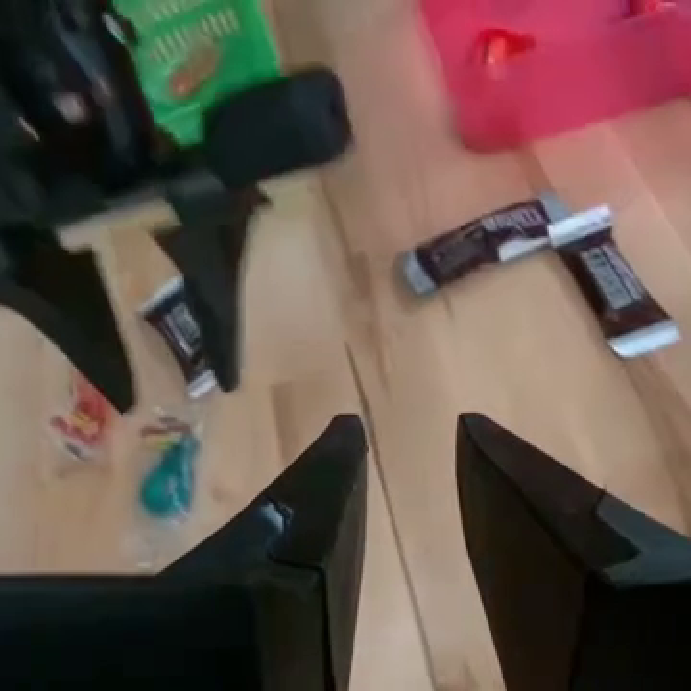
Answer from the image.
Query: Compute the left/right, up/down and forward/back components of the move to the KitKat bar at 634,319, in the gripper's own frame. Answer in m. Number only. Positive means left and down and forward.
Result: (-0.114, 0.036, 0.177)
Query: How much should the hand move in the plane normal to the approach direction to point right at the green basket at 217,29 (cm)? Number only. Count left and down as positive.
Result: (11.8, -10.9)
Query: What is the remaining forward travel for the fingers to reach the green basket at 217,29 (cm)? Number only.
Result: 40.4
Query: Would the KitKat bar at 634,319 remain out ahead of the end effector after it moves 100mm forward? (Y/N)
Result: Y.
